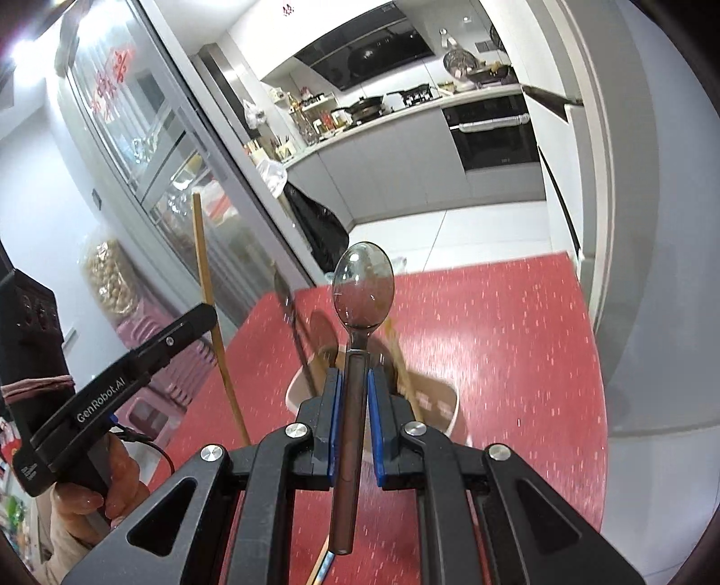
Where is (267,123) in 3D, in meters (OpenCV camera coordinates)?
(-0.764, -1.640, 1.983)

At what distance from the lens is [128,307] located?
1.121 metres

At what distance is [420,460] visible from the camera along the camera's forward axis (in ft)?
0.230

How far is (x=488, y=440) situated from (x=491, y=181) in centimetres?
177.9

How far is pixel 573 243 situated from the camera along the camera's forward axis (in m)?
0.457

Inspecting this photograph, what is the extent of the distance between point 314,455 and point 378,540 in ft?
0.813

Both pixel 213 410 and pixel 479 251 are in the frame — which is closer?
pixel 213 410

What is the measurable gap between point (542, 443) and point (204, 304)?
12.98 inches

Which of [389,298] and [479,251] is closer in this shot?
[389,298]

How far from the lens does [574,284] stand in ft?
1.051

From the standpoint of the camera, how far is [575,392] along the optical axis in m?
0.226

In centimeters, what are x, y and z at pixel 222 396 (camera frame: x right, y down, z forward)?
(-27.7, 18.8, 52.0)

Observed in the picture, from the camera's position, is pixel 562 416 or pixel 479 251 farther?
pixel 479 251

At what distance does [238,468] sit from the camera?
0.065 meters

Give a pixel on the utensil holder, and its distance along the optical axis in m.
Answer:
(443, 400), 0.218 m

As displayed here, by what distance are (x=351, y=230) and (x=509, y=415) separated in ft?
7.379

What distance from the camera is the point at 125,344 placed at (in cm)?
113.4

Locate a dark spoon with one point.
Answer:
(364, 288)

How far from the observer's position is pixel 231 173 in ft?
1.674
